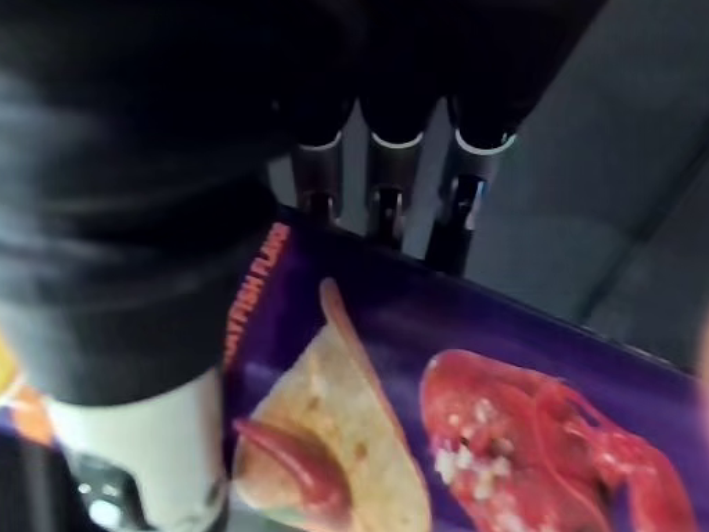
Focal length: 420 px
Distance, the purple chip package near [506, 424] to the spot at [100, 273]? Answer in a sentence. The distance separating the purple chip package near [506, 424] and the spot at [100, 273] is roughly 87 mm.
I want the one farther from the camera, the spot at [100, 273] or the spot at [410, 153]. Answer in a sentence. Seen from the camera, of the spot at [100, 273] and the spot at [410, 153] the further one is the spot at [410, 153].
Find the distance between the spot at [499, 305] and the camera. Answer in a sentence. From the lens, the spot at [499, 305] is about 104 mm away.
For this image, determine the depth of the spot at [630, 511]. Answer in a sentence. The spot at [630, 511] appears at a camera distance of 98 mm.
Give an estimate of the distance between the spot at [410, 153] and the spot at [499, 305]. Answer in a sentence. The Euclidean distance from the spot at [410, 153] to the spot at [499, 305] measures 45 mm.
